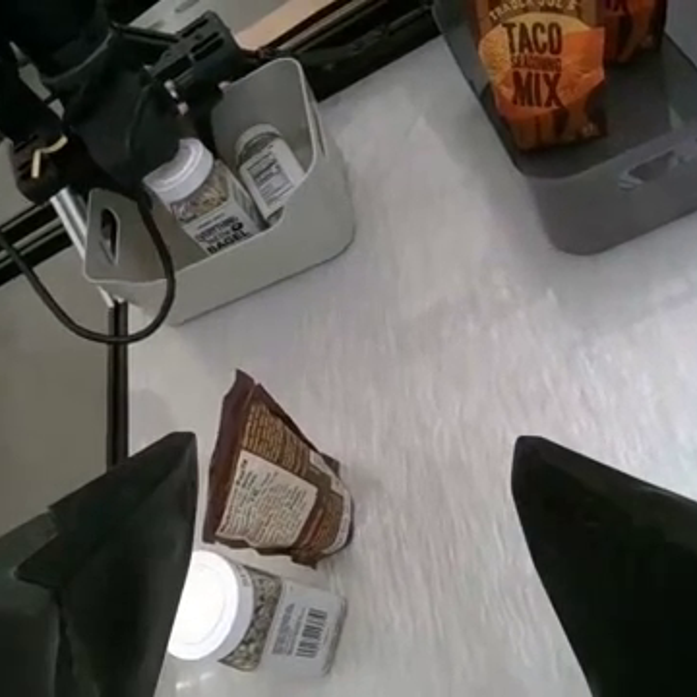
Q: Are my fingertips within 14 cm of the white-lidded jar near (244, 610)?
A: No.
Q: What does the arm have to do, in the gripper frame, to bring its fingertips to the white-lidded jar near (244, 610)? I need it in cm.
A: Left: 3.4 cm, then down: 13.8 cm, then forward: 11.2 cm.
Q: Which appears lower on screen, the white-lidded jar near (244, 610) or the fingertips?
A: The white-lidded jar near (244, 610).
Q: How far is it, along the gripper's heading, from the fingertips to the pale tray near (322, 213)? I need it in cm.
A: 33.2 cm.
